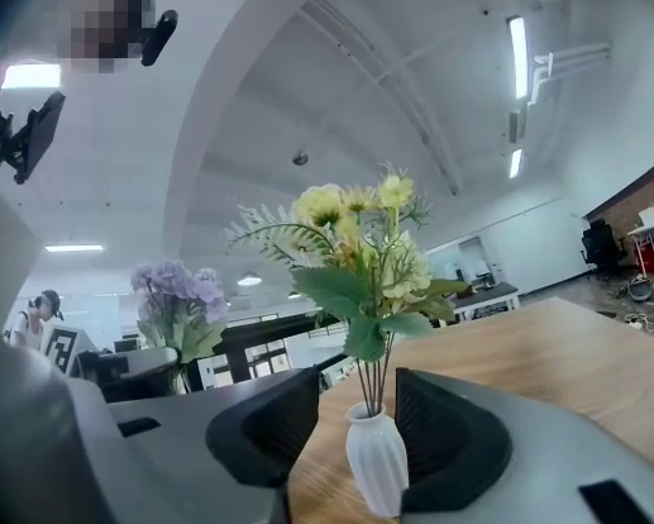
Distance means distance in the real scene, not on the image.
> What is the distance between the spot at pixel (500, 119) and the spot at pixel (275, 127), measured point to point? Round it.
3.9 m
> Give the depth of the spot at pixel (434, 338) relative to the camera. Round it.
0.7 m
> How far off is the spot at pixel (275, 127) from whoever took this picture? Round it.
2.3 m
